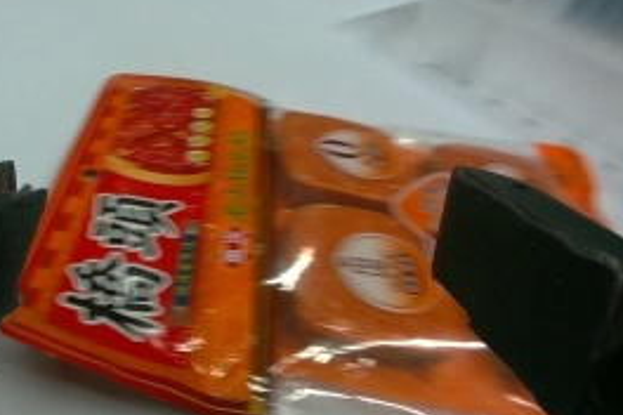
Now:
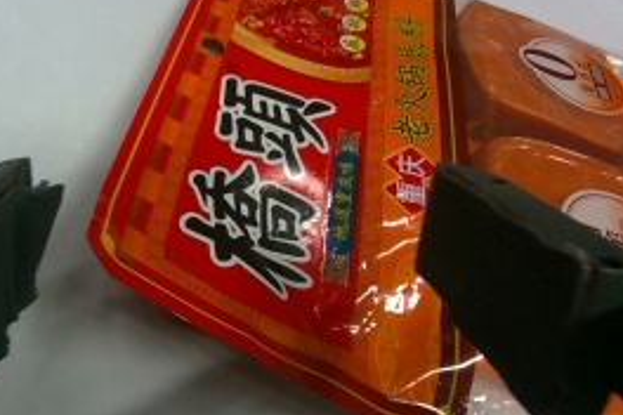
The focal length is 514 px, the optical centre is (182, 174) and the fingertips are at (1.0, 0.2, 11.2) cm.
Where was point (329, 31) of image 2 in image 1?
[179, 150]
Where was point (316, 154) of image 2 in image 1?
[168, 240]
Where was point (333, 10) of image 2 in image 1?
[184, 134]
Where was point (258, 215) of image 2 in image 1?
[122, 288]
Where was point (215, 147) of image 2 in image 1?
[90, 245]
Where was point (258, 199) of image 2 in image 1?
[122, 277]
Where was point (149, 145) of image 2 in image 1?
[40, 251]
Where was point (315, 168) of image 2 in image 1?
[167, 249]
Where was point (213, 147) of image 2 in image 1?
[88, 245]
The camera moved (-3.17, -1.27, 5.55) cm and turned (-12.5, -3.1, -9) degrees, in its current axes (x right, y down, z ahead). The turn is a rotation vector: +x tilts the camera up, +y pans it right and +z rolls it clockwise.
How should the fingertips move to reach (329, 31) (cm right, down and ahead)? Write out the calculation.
Match in image 1: (179, 150)
Lens distortion: small
Corrected for the turn = (179, 150) rotated by (12.5, 3.1, 9) degrees = (220, 37)
Shift in x = 220 - 329 = -109 px
Pixels from centre = 220 - 182 = 38 px
Depth = (focal length × move right - pixels from centre × move ahead) / shift = (514 × (-3.17) - 38 × 5.55) / (-109) = (-1629.38 - 210.9) / (-109) = -1840.28 / (-109) = 16.9 cm
Right of the camera = (x - centre x) × depth / focal length = (329 - 182) × 16.9 / 514 = 4.8 cm
Down from the camera = (y - centre y) × depth / focal length = (31 - 174) × 16.9 / 514 = -4.7 cm
From the fingertips = (right, down, depth) - fingertips = (4.8, -4.7, 16.9) - (1.0, 0.2, 11.2) = (3.8, -4.9, 5.7) cm
Between the fingers? no
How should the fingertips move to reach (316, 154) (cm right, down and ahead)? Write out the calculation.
Match in image 1: (168, 240)
Lens distortion: small
Corrected for the turn = (168, 240) rotated by (12.5, 3.1, 9) degrees = (195, 127)
Shift in x = 195 - 316 = -121 px
Pixels from centre = 195 - 182 = 13 px
Depth = (focal length × move right - pixels from centre × move ahead) / shift = (514 × (-3.17) - 13 × 5.55) / (-121) = (-1629.38 - 72.15) / (-121) = -1701.53 / (-121) = 14.1 cm
Right of the camera = (x - centre x) × depth / focal length = (316 - 182) × 14.1 / 514 = 3.7 cm
Down from the camera = (y - centre y) × depth / focal length = (154 - 174) × 14.1 / 514 = -0.5 cm
From the fingertips = (right, down, depth) - fingertips = (3.7, -0.5, 14.1) - (1.0, 0.2, 11.2) = (2.7, -0.7, 2.9) cm
Between the fingers? no
